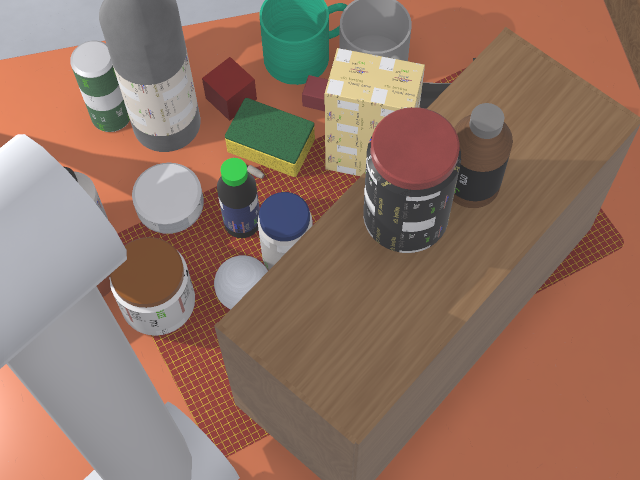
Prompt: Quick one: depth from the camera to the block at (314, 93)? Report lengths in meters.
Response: about 1.43 m

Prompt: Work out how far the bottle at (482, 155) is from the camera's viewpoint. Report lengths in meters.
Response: about 1.02 m

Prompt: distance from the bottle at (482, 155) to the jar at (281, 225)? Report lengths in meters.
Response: about 0.31 m

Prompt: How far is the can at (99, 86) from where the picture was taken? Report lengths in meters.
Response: about 1.34 m

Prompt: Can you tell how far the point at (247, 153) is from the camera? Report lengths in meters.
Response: about 1.41 m

